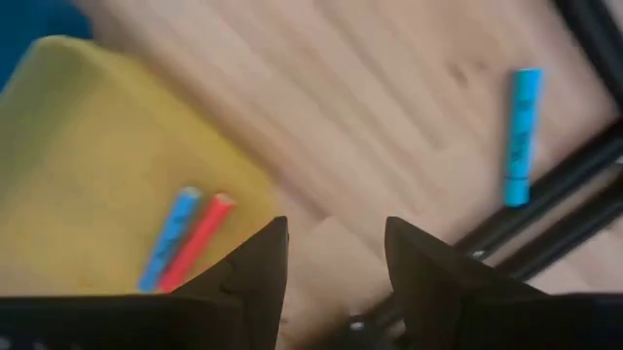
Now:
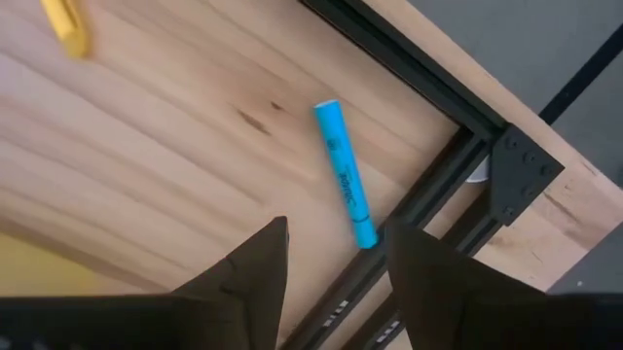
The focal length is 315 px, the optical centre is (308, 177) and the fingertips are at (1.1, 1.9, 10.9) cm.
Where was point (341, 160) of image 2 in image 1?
[526, 121]
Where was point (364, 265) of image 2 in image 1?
[508, 221]
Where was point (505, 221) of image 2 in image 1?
out of view
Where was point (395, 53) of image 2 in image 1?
[609, 35]
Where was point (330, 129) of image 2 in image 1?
[526, 92]
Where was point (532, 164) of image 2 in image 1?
out of view
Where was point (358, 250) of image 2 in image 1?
[501, 207]
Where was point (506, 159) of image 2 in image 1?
out of view
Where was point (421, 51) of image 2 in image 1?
out of view
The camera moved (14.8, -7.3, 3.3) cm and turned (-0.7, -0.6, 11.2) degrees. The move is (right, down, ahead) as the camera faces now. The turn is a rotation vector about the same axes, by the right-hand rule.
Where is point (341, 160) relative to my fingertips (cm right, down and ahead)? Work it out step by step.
In image 1: (526, 121)
Lens distortion: small
With the camera's turn undone = (526, 121) rotated by (0.7, 0.6, -11.2) degrees = (516, 75)
Disparity in x = 516 - 341 = 175 px
Pixels from centre = 516 - 308 = 208 px
Depth = (focal length · move right - pixels from centre · move ahead) / disparity = (315 · 14.8 - 208 · 3.3) / 175 = (4662 - 686.4) / 175 = 3975.6 / 175 = 22.7 cm
Right of the camera = (x - centre x) · depth / focal length = (341 - 308) · 22.7 / 315 = 2.4 cm
Down from the camera = (y - centre y) · depth / focal length = (160 - 177) · 22.7 / 315 = -1.2 cm
Offset = (right, down, depth) - fingertips = (2.4, -1.2, 22.7) - (1.1, 1.9, 10.9) = (1.3, -3.1, 11.8) cm
Between the fingers? no
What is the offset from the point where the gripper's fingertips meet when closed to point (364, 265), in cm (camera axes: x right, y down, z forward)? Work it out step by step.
In image 1: (508, 221)
Lens distortion: small
With the camera's turn undone = (508, 221) rotated by (0.7, 0.6, -11.2) degrees = (517, 177)
Disparity in x = 517 - 364 = 153 px
Pixels from centre = 517 - 308 = 209 px
Depth = (focal length · move right - pixels from centre · move ahead) / disparity = (315 · 14.8 - 209 · 3.3) / 153 = (4662 - 689.7) / 153 = 3972.3 / 153 = 26.0 cm
Right of the camera = (x - centre x) · depth / focal length = (364 - 308) · 26.0 / 315 = 4.6 cm
Down from the camera = (y - centre y) · depth / focal length = (265 - 177) · 26.0 / 315 = 7.3 cm
Offset = (right, down, depth) - fingertips = (4.6, 7.3, 26.0) - (1.1, 1.9, 10.9) = (3.5, 5.4, 15.1) cm
Between the fingers? no
